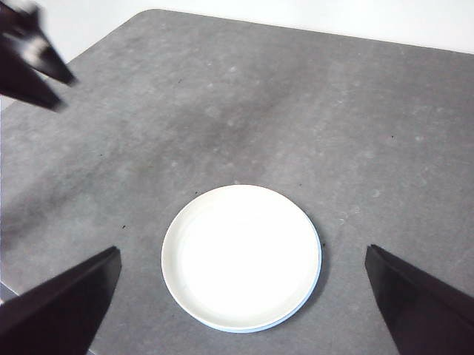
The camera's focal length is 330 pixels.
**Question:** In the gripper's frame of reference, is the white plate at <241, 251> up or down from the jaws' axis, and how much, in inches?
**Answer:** Down by 7 inches

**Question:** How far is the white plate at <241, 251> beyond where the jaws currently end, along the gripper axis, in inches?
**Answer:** Around 11 inches

